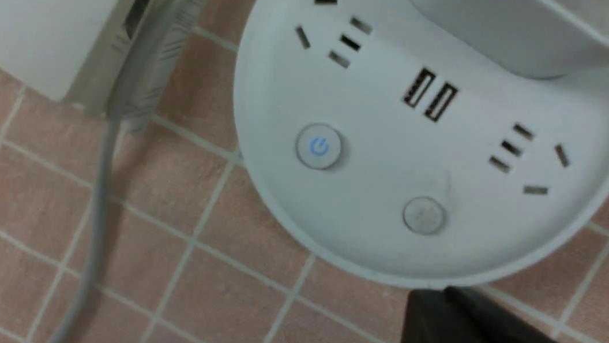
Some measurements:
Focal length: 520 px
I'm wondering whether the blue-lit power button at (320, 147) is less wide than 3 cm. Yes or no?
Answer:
yes
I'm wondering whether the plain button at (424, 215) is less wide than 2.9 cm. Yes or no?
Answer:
yes
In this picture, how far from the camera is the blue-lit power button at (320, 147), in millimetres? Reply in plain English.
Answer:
The blue-lit power button at (320, 147) is at a depth of 179 mm.
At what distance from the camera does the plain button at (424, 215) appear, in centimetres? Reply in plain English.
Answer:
The plain button at (424, 215) has a depth from the camera of 17.8 cm.
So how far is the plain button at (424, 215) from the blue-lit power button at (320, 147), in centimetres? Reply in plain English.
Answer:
From the plain button at (424, 215) to the blue-lit power button at (320, 147) it is 4.2 cm.
